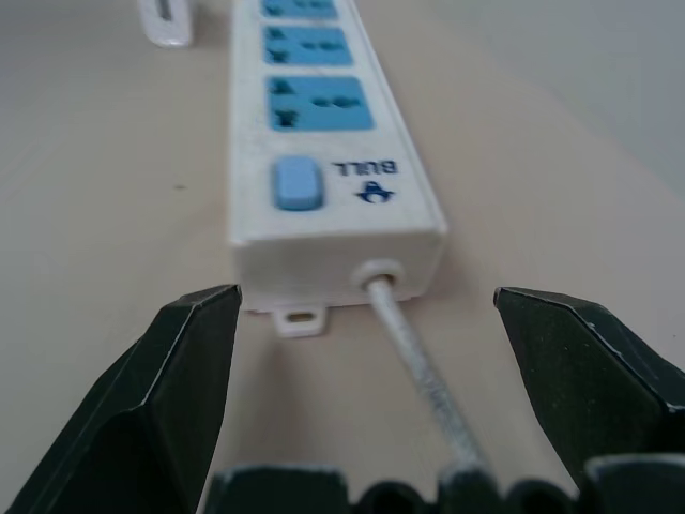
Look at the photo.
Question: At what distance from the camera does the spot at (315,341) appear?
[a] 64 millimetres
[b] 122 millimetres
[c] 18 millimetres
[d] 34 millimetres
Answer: b

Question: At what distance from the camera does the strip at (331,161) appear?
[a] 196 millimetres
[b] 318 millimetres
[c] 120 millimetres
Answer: c

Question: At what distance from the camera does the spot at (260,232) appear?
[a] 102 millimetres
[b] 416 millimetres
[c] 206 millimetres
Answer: a

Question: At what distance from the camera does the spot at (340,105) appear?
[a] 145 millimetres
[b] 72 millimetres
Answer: a

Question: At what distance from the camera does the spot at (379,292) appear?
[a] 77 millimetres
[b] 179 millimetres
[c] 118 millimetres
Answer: c

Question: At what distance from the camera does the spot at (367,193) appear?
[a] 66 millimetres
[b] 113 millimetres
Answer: b

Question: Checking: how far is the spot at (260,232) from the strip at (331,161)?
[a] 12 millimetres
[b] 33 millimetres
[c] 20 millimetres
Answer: b

